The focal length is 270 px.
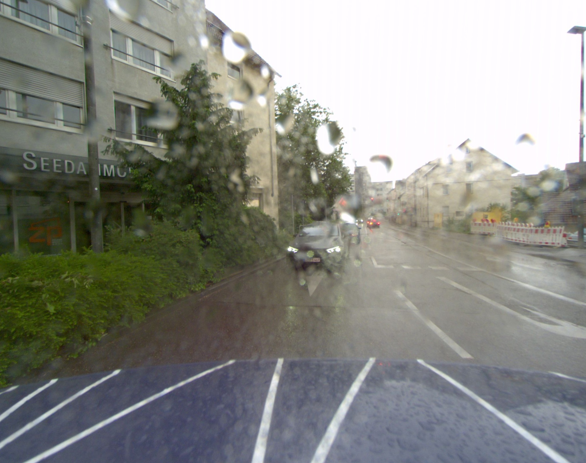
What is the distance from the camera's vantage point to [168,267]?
502 cm

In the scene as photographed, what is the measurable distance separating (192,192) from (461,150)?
3980 cm

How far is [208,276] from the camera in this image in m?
6.07

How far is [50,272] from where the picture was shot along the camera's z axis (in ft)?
11.3

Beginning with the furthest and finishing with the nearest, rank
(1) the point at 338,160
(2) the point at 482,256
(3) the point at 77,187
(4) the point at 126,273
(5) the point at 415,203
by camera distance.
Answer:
(5) the point at 415,203
(1) the point at 338,160
(2) the point at 482,256
(3) the point at 77,187
(4) the point at 126,273

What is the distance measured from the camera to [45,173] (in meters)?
6.92

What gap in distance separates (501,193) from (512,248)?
2599cm

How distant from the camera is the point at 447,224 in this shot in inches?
1262

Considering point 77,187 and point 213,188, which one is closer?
point 213,188

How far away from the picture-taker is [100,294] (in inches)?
140

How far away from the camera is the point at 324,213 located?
1562 inches

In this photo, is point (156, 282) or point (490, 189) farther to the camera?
point (490, 189)

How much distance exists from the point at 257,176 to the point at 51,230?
10.6 metres

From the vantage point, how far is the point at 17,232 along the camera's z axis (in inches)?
339

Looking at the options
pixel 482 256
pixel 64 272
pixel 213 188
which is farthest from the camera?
pixel 482 256

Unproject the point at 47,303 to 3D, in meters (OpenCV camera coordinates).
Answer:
(-2.74, 0.80, 2.93)

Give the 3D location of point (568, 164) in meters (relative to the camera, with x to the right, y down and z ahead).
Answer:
(38.84, -9.55, 39.81)

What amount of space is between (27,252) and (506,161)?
45492 millimetres

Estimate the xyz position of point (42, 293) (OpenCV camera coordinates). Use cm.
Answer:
(-303, 75, 318)

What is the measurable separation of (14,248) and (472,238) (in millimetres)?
26213

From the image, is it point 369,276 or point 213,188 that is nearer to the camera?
point 213,188

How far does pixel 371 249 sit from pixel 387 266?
5972 millimetres

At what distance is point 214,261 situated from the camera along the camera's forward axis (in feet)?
21.7
